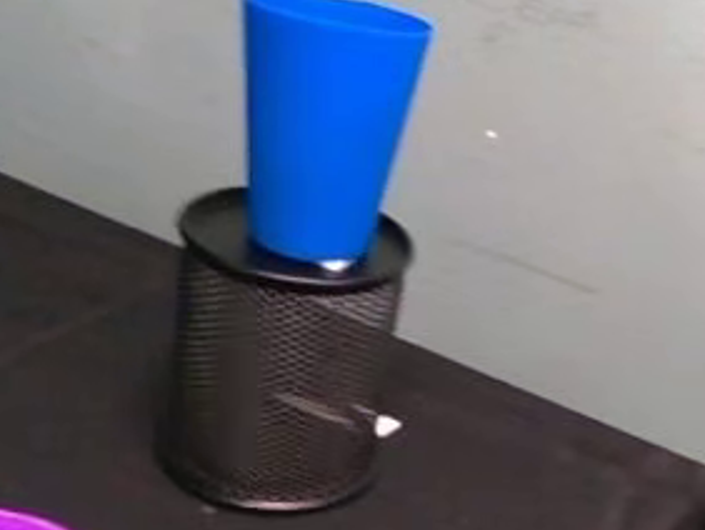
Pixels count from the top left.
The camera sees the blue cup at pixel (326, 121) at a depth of 32.1 cm.
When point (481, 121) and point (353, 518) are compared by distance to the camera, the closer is point (353, 518).
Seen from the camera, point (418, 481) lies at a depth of 39.7 cm.
